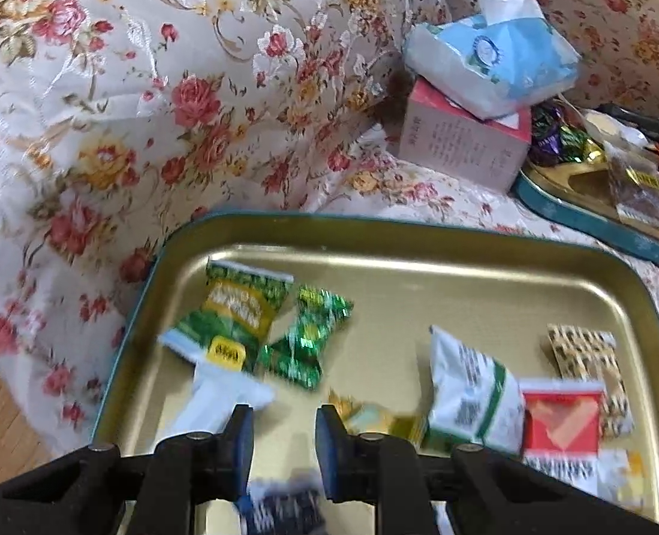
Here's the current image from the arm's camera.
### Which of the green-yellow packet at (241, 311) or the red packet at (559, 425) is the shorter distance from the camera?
Of the two, the green-yellow packet at (241, 311) and the red packet at (559, 425), the one nearest the camera is the red packet.

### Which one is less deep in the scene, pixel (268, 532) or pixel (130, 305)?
Between pixel (268, 532) and pixel (130, 305), the lens is nearest to pixel (268, 532).

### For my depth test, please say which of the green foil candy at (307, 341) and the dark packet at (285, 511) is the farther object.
For the green foil candy at (307, 341) versus the dark packet at (285, 511), the deeper object is the green foil candy.

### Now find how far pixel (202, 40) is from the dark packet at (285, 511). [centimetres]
A straight line from the dark packet at (285, 511) to pixel (202, 40) would be 21 cm long.

